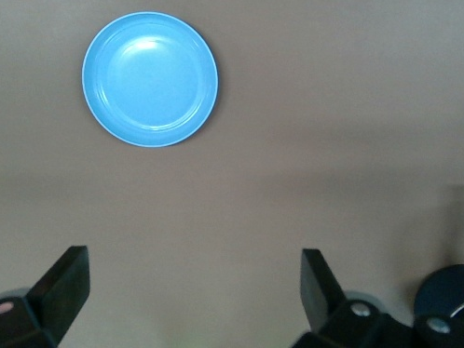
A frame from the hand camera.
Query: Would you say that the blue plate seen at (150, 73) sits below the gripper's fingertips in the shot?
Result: no
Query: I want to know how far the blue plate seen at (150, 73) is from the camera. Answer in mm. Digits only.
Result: 543
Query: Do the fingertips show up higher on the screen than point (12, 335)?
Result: yes
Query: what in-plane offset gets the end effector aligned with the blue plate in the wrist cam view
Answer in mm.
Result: left by 93, up by 95
